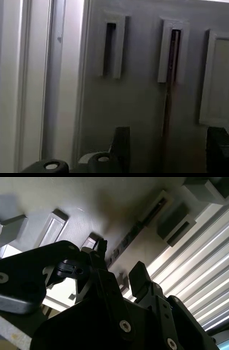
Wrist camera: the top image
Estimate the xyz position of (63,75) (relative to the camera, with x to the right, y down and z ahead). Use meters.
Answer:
(-0.033, -0.007, 0.200)

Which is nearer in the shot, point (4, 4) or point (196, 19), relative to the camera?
point (196, 19)

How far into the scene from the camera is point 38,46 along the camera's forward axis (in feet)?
0.651

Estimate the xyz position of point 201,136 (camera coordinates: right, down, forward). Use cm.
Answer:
(5.5, 3.1, 18.9)

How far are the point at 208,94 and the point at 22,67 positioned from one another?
12.1 cm

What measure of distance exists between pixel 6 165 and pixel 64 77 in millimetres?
73

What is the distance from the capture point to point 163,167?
0.644 ft

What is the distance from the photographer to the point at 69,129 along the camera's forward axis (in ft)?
0.679

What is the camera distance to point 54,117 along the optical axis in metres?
0.207

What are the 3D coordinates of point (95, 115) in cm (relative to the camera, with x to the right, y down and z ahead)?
(-1.2, 1.8, 19.5)

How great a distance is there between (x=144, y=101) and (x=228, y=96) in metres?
0.052

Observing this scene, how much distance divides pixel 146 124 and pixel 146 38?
0.054 meters

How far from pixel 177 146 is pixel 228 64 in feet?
0.203

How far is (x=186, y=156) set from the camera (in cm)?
19.3

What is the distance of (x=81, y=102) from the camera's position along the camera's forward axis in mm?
201

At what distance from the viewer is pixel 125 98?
0.190m

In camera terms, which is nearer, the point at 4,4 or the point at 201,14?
the point at 201,14

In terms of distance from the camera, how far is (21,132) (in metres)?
0.211

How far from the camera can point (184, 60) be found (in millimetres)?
167

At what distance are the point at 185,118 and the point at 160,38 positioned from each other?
0.053 metres
